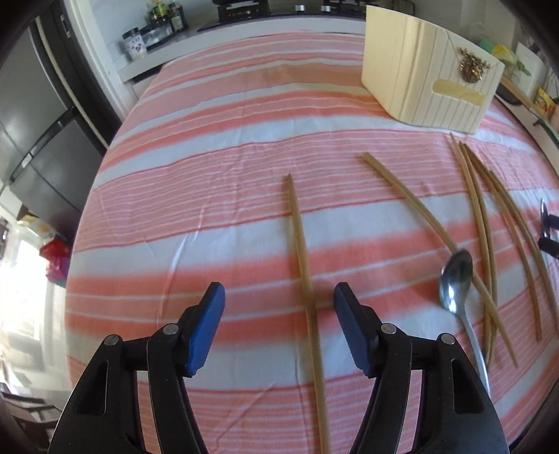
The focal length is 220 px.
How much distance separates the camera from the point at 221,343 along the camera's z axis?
111 millimetres

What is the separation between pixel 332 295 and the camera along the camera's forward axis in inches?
4.66

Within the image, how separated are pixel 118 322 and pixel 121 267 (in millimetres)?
45

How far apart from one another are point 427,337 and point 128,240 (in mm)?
230

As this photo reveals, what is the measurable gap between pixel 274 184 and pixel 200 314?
10.6 cm

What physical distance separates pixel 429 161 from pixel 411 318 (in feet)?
0.468

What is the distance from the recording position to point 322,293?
0.119 metres

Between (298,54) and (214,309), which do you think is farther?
(298,54)

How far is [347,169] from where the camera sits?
15.8 centimetres

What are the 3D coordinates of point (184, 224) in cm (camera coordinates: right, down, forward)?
(-6.9, -0.5, 15.0)

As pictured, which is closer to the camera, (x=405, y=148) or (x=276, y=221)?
(x=276, y=221)

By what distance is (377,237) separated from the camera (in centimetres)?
13.1

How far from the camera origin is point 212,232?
0.473 ft

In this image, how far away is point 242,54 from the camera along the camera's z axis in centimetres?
32.5

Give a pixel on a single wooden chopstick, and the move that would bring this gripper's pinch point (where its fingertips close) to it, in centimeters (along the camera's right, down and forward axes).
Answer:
(304,258), offset (1.6, -1.8, 0.0)

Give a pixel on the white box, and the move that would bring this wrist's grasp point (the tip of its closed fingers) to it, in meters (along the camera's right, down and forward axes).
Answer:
(429, 80), offset (0.147, -0.180, 0.000)

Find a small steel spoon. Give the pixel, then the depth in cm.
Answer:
[455, 278], 9.3 cm

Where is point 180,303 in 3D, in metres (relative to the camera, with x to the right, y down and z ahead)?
(-0.062, 0.046, 0.123)

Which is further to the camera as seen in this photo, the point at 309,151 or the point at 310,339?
the point at 309,151

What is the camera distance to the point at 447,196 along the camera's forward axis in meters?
0.140
